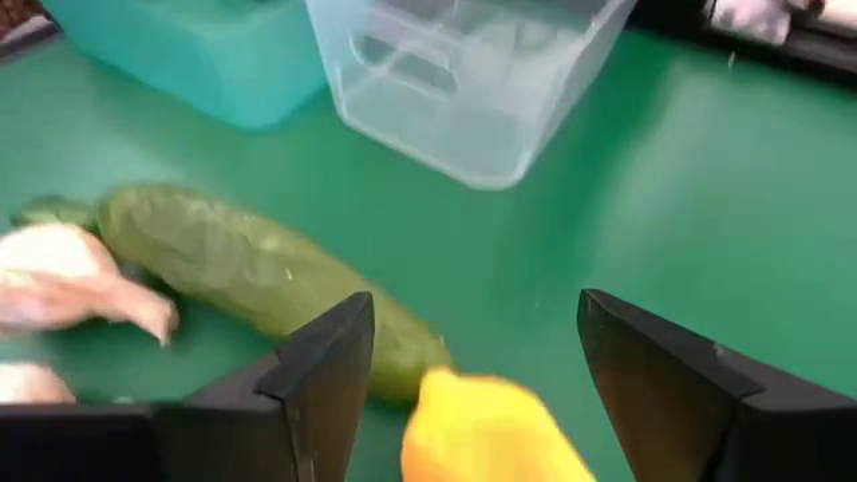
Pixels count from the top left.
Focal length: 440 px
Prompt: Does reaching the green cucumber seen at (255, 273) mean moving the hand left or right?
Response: Left.

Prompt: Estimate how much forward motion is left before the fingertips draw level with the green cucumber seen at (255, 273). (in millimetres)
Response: 59 mm.

